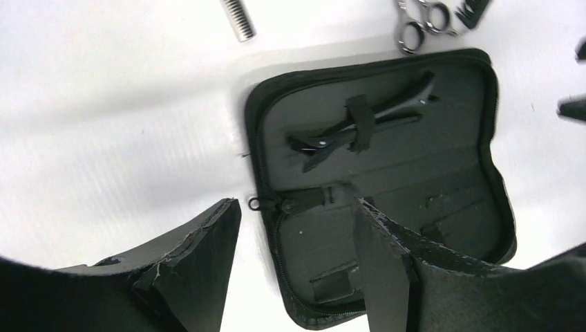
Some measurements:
1. What's the lateral misalignment of the thin dark clip at <335, 140> relative to the jaws? Reply in plain English.
Probably 30 mm right.
2. From the fingertips, how far forward (along the gripper axis) is the zip case at <428, 173>? Reply in plain English.
Approx. 87 mm.
3. Left/right offset of the zip case at <428, 173> with respect to the end effector? Reply in plain English.
Roughly 120 mm right for the zip case at <428, 173>.
4. Along the approach direction, how far must the gripper still advance to reach the thin dark clip at <335, 140>? Reply in plain English.
74 mm along the approach axis.
